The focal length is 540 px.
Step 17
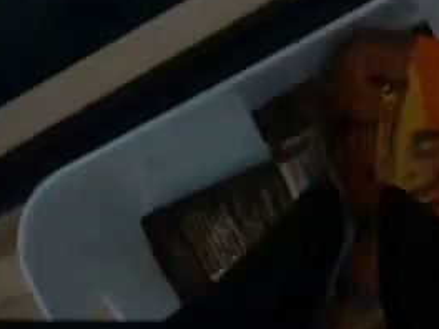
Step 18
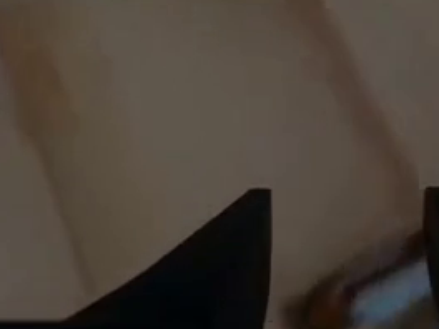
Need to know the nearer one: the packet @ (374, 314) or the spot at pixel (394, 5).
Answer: packet @ (374, 314)
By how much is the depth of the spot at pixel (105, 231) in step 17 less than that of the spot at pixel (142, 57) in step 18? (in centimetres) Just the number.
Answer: 4.6
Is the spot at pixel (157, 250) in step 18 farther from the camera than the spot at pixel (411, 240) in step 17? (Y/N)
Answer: Y
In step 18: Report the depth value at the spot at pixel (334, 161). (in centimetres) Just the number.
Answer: 21.8
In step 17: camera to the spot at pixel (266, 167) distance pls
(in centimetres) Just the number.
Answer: 20.7
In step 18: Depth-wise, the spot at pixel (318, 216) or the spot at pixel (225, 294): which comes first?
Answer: spot at pixel (225, 294)
